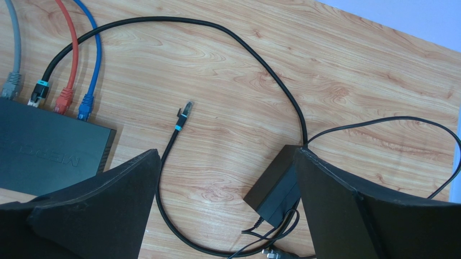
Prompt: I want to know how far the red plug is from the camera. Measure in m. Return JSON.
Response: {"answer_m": 0.292}

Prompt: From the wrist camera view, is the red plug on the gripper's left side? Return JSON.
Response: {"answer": true}

